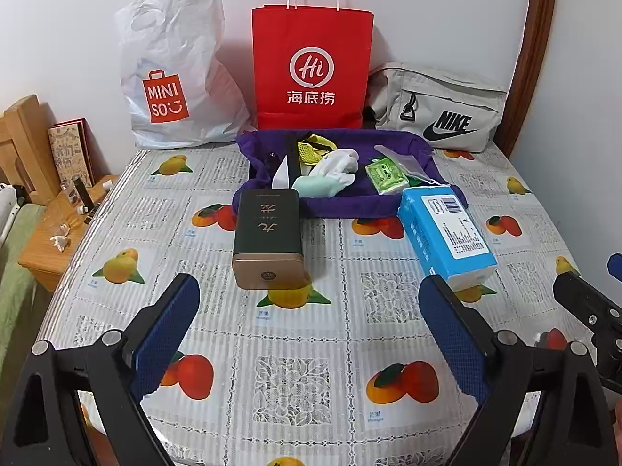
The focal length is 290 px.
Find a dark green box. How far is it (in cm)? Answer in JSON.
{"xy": [268, 235], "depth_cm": 32.8}
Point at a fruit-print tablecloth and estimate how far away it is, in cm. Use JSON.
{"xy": [291, 365], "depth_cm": 27.2}
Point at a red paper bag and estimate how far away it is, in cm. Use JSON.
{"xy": [312, 68], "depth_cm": 51.8}
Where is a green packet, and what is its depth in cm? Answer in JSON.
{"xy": [386, 177], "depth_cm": 47.1}
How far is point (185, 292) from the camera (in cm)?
9.5
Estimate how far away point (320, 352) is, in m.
0.28
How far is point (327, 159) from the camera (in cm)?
43.6
